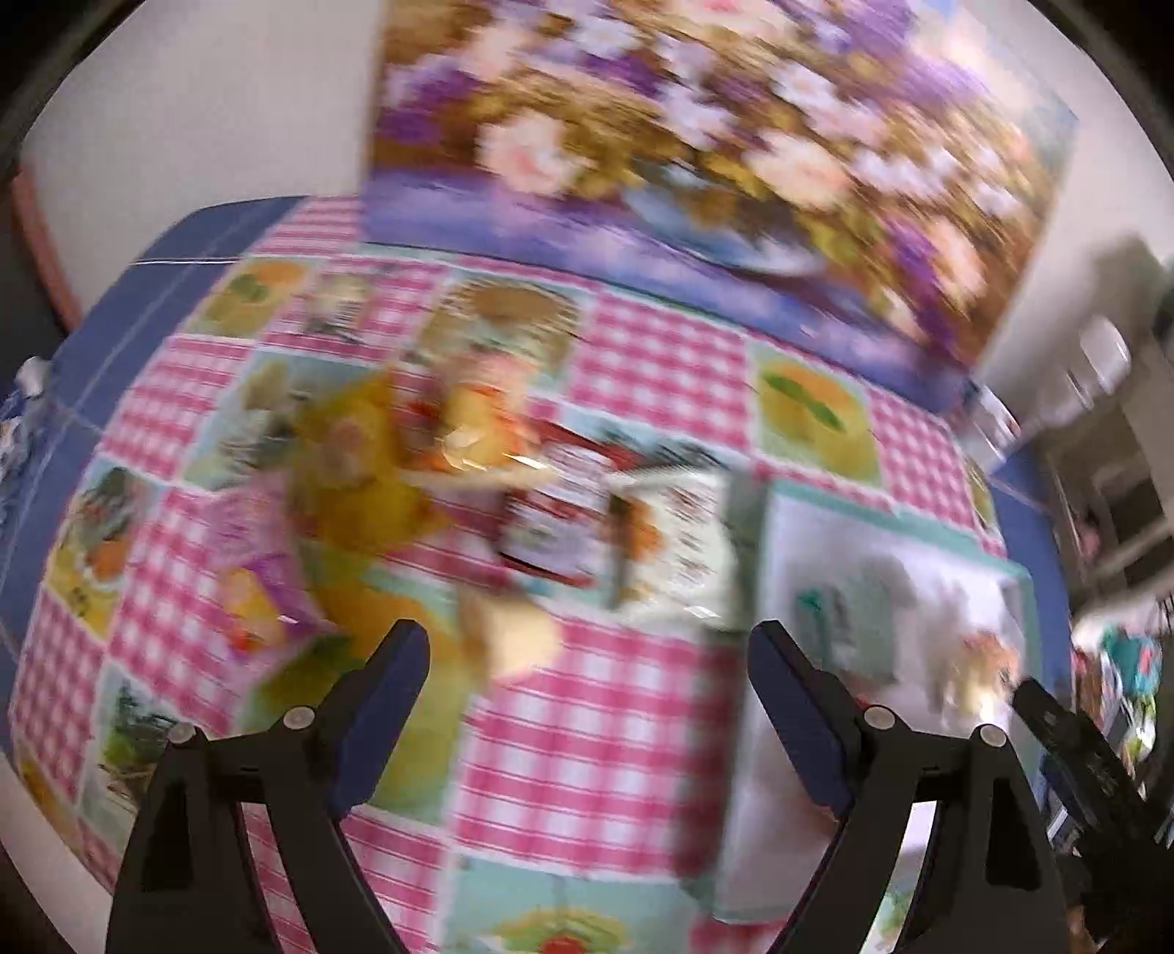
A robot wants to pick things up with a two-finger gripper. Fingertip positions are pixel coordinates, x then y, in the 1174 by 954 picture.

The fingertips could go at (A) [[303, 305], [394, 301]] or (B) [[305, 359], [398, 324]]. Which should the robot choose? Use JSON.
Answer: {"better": "A", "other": "slips"}

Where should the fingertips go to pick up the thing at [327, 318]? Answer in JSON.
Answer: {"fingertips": [[299, 330], [385, 296]]}

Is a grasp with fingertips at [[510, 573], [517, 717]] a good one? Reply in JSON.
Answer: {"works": true}

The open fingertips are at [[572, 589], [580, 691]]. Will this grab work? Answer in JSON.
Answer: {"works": false, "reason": "slips"}

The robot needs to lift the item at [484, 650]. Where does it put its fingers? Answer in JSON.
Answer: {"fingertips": [[493, 707], [513, 583]]}

